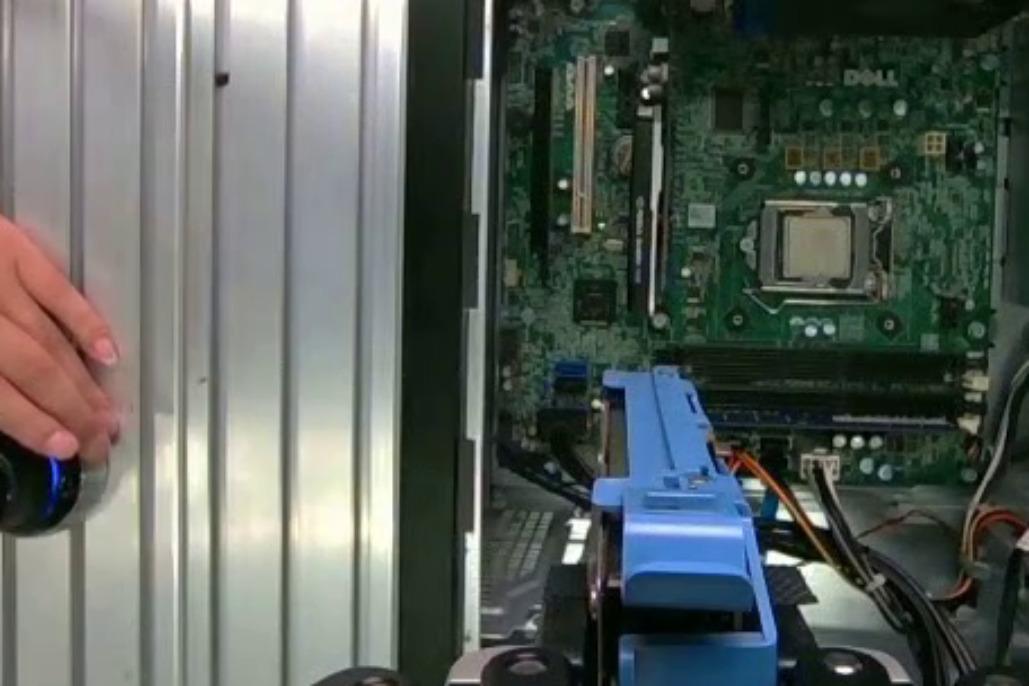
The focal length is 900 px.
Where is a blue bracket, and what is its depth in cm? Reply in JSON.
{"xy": [698, 684], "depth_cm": 12.4}
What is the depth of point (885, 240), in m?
0.44
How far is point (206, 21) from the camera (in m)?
0.48
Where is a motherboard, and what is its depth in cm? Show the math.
Pixel: (748, 210)
Edge pixels: (726, 444), (760, 37)
Size in the image = √((760 − 726)² + (444 − 37)²) = 408 px
Real size ≈ 20.3 cm
Depth = focal length × real size ÷ size in the image = 900 × 20.3 ÷ 408 = 44.8 cm
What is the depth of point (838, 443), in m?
0.44
